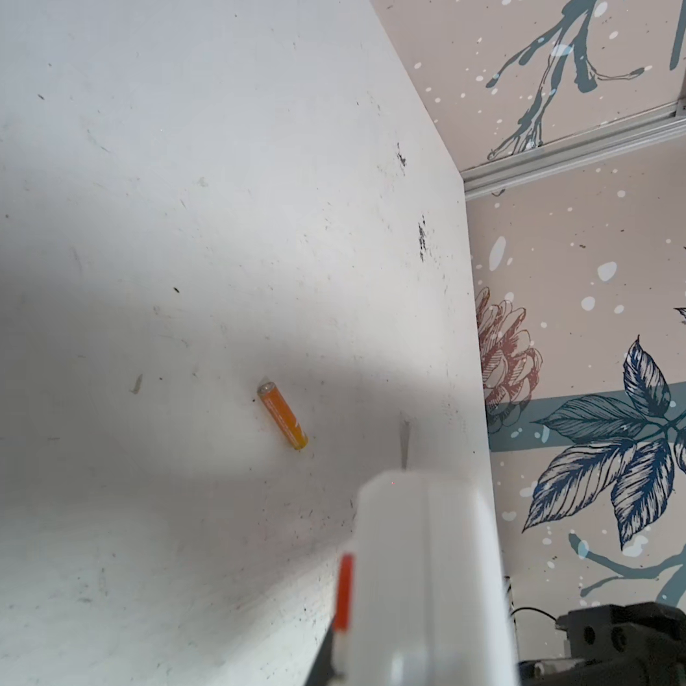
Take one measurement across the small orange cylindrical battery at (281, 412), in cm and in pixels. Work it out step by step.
True span: about 4.4 cm
Endpoints: (262, 384), (304, 446)
Span in the image = sqrt((304 - 262)^2 + (446 - 384)^2) = 75 px
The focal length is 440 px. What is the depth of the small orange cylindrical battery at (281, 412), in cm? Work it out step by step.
Distance from the camera = focal length * true span / span in the image = 440 * 4.4 / 75 = 25.8 cm
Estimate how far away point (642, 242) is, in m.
0.762
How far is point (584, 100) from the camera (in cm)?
72.4
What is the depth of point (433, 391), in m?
0.534
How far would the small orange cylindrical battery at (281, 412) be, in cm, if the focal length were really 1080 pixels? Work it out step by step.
Distance from the camera = focal length * true span / span in the image = 1080 * 4.4 / 75 = 63.4 cm
